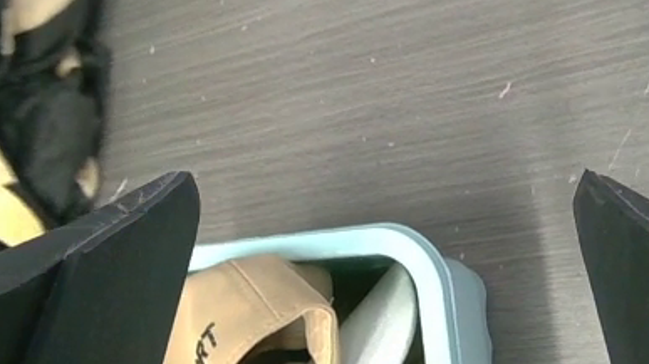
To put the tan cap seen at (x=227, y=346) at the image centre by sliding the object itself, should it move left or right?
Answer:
right
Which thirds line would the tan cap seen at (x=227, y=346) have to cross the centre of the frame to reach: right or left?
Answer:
right
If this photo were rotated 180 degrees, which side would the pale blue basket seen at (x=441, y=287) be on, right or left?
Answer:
left
